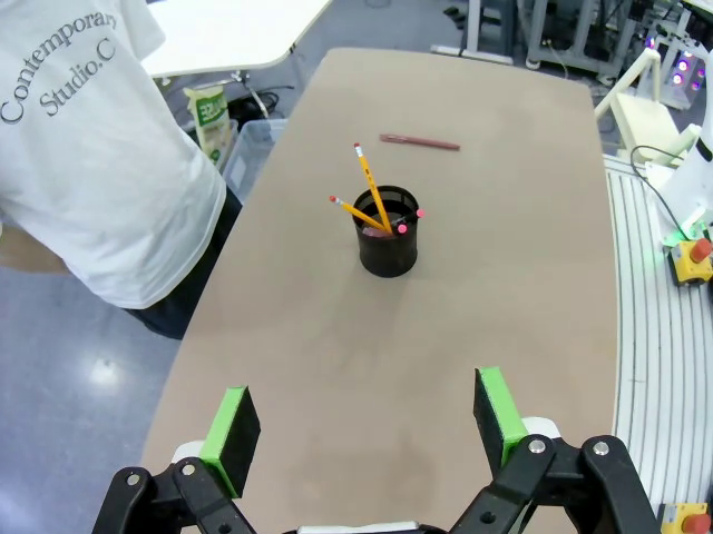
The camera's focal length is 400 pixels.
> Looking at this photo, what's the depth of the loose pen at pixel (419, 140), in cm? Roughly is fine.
67 cm
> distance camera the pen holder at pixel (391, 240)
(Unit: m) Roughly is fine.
0.48 m
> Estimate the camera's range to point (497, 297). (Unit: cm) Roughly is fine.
53 cm
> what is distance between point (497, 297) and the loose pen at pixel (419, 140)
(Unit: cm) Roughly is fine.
31 cm
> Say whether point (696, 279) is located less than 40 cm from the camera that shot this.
nope
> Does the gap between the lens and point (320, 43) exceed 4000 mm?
nope
